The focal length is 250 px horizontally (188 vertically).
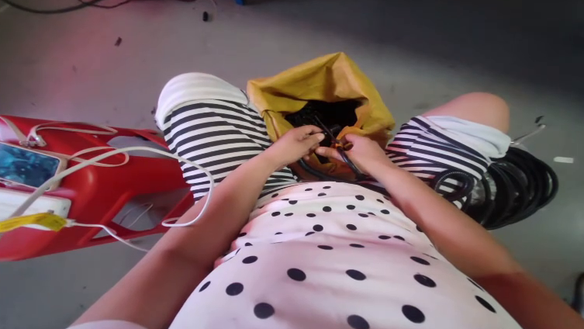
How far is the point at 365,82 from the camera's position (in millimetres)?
634

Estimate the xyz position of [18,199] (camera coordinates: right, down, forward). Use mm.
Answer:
(-440, 74, 397)

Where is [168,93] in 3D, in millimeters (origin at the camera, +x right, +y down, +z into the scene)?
(-195, -148, 398)

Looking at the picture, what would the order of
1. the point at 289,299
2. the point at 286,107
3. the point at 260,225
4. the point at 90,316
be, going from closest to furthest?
the point at 289,299 < the point at 90,316 < the point at 260,225 < the point at 286,107

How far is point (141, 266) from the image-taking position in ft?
0.799

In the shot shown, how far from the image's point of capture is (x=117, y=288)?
0.705 feet

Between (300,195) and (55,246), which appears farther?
(55,246)

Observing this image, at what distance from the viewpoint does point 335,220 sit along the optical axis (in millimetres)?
300

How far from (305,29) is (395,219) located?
0.972 metres

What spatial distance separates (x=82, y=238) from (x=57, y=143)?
0.820 ft

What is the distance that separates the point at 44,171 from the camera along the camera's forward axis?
40.7cm

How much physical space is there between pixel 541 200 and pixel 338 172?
88.0cm

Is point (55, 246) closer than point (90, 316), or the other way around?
point (90, 316)

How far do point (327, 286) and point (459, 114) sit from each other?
0.437 m

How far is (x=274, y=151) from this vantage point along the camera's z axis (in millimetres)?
400

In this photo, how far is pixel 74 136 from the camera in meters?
0.491

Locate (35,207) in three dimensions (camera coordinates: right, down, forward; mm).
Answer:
(-407, 91, 392)

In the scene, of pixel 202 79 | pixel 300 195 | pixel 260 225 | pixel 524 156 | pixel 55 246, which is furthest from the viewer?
pixel 524 156

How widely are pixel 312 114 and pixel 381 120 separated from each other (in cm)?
23.8

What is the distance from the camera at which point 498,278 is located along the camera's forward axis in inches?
9.73

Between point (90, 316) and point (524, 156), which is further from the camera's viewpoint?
point (524, 156)

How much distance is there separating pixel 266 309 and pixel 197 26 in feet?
3.787

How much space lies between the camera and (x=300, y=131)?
43.1 cm
